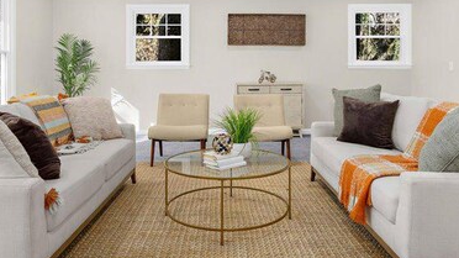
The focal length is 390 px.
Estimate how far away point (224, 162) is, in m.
2.789
